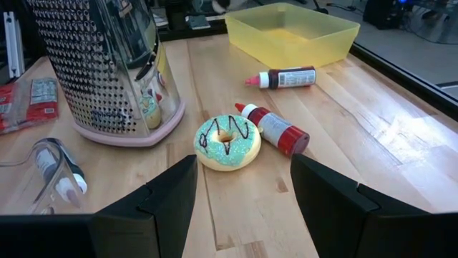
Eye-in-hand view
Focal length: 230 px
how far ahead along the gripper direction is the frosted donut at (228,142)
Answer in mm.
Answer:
156 millimetres
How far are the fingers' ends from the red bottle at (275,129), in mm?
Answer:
186 millimetres
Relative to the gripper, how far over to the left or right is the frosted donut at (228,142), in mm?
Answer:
10 millimetres left
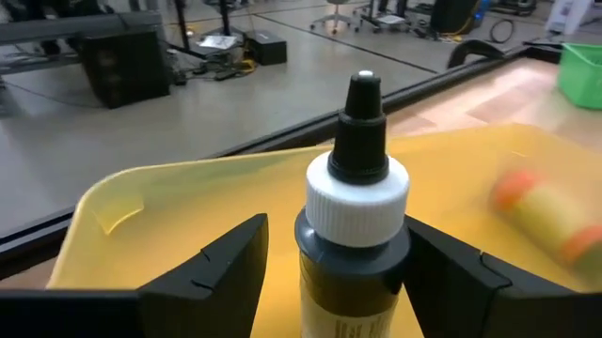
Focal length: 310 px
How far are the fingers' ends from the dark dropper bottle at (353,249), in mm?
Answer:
30 millimetres
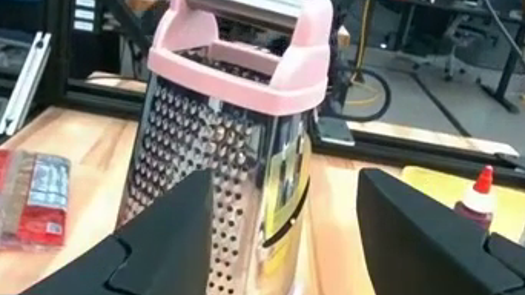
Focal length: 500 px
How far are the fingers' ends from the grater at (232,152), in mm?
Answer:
204 millimetres
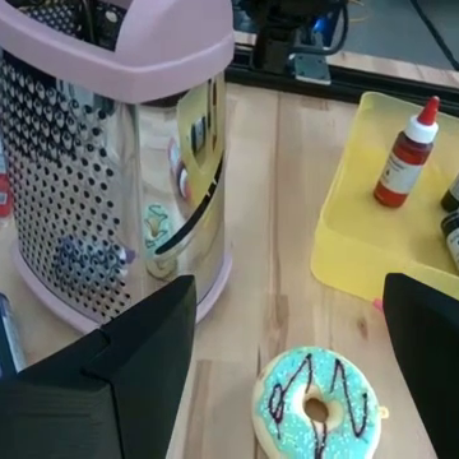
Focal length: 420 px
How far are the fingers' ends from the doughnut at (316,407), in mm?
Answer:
190 millimetres
